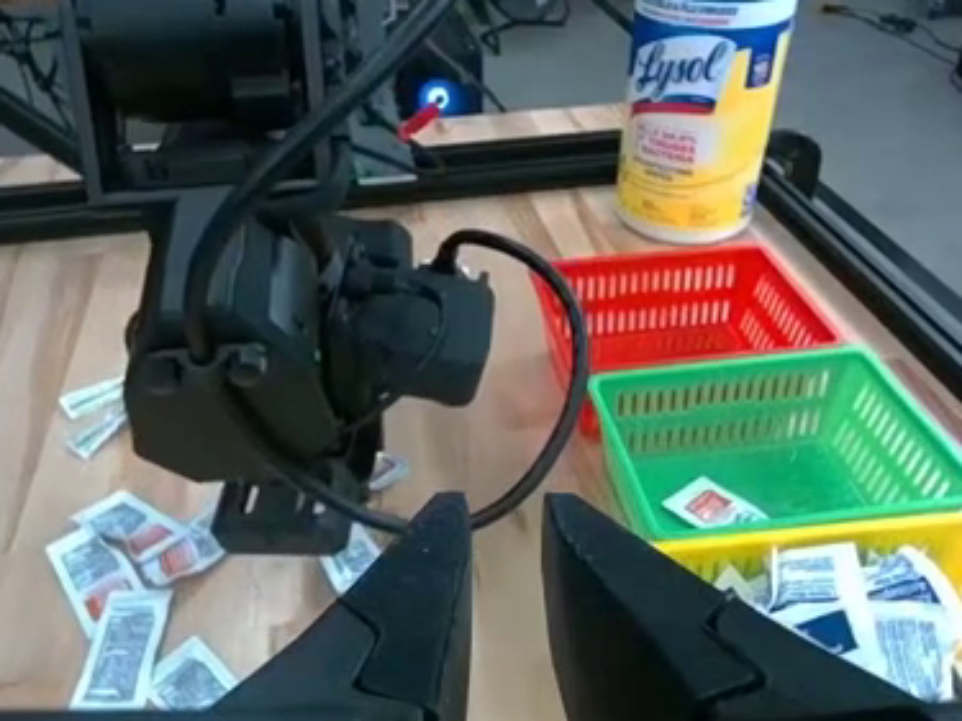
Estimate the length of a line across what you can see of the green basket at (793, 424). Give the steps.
Real span ≈ 15.7 cm
Edge pixels: (608, 459), (932, 424)
Span in pixels = √((932 − 608)² + (459 − 424)²) = 326 px
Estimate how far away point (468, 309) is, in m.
0.34
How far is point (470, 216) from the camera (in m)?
0.69
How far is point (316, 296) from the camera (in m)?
0.28
